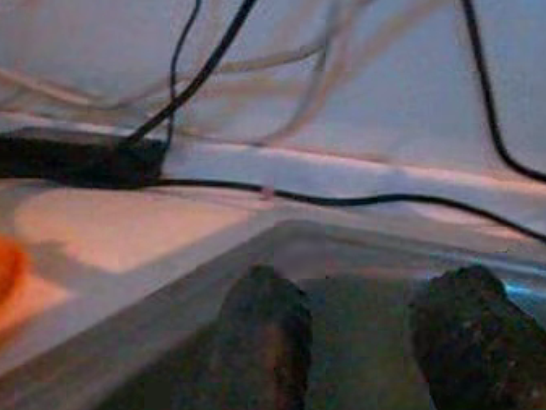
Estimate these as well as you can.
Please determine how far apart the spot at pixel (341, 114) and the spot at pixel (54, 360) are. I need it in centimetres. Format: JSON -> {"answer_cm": 29.8}
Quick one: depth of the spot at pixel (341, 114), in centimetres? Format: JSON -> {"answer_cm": 49.0}
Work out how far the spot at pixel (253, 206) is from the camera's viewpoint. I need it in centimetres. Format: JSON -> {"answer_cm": 48.2}
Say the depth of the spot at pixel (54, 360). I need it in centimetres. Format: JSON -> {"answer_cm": 26.0}
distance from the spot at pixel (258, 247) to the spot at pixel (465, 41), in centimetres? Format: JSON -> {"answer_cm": 19.9}
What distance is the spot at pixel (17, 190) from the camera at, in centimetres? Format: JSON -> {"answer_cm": 49.7}
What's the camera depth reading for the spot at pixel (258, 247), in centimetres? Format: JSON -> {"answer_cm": 40.0}
